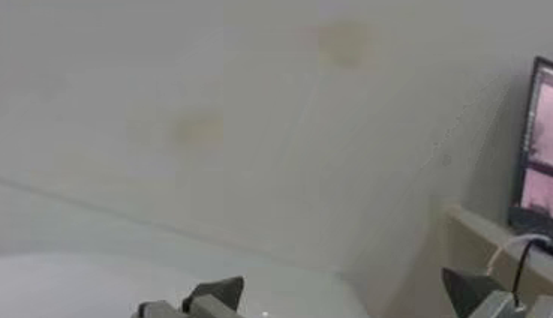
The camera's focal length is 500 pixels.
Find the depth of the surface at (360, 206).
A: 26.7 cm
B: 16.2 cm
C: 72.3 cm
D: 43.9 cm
C
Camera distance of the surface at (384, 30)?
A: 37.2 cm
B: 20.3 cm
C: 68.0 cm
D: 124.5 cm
C
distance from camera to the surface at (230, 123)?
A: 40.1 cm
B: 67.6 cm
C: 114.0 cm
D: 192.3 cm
B
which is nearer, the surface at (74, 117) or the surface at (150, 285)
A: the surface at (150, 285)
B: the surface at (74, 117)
A
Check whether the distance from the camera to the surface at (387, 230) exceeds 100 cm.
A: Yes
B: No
B
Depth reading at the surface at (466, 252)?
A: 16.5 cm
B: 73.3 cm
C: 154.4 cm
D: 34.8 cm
B
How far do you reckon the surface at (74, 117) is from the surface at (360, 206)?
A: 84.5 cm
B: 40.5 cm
B
